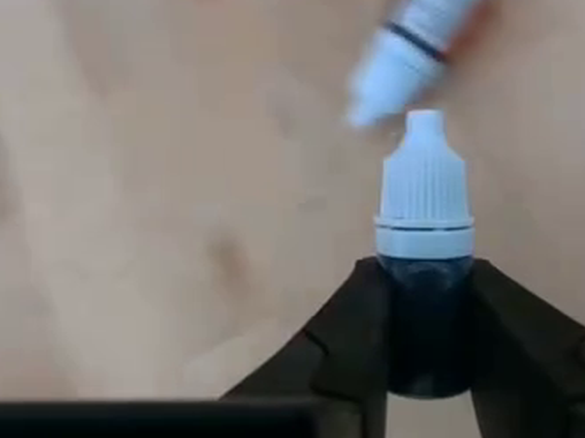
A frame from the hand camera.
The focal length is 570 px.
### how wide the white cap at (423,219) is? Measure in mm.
14 millimeters.

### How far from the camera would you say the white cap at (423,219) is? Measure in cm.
9.6 centimeters.

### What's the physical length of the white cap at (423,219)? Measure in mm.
26 millimeters.

